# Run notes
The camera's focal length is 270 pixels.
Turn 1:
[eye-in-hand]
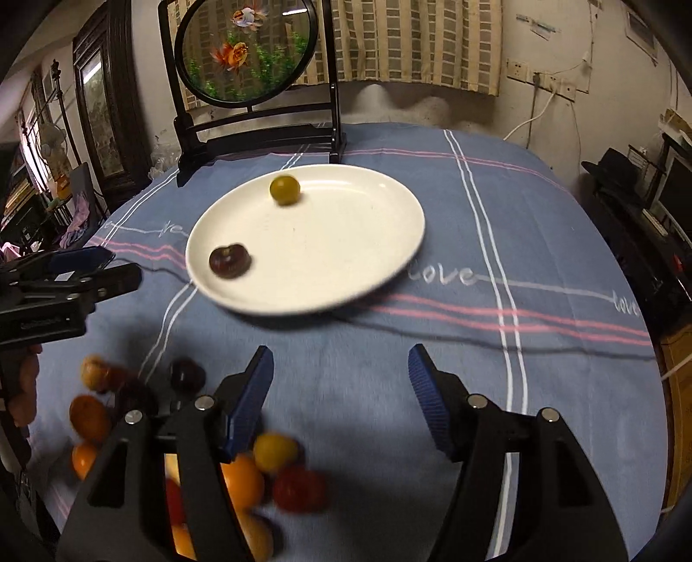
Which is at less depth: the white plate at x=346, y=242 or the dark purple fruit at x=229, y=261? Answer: The dark purple fruit
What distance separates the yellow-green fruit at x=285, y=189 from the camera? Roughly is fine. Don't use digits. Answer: Twelve inches
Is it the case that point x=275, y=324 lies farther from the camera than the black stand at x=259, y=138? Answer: No
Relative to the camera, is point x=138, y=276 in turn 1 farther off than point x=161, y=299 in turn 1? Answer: No
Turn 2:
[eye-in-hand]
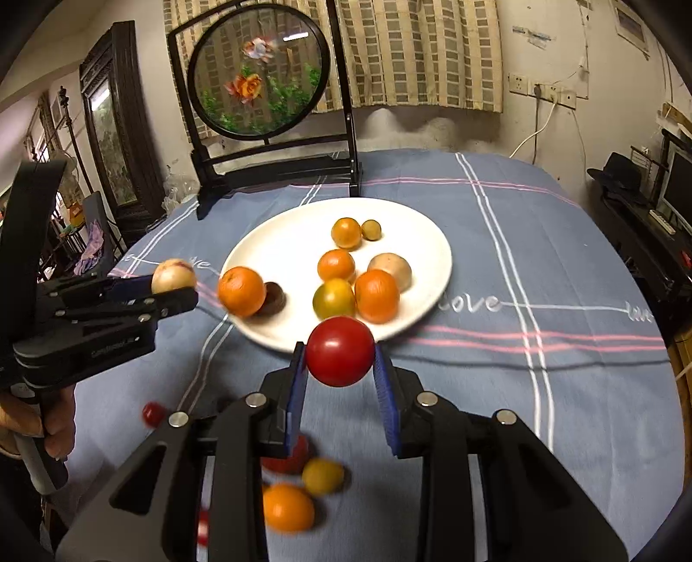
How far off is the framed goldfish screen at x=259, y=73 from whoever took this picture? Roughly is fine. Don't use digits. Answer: Fourteen inches
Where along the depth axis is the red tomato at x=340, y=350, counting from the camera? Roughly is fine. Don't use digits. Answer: Four inches
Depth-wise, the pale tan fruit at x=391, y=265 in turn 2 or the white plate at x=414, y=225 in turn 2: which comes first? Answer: The pale tan fruit
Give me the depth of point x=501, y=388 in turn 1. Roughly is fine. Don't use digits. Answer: Six inches
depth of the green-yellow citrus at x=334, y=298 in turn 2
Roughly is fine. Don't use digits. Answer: Nine inches
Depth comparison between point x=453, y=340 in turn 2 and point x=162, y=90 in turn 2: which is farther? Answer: Point x=162, y=90 in turn 2
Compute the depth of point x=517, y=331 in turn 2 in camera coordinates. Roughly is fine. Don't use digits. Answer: Eight inches
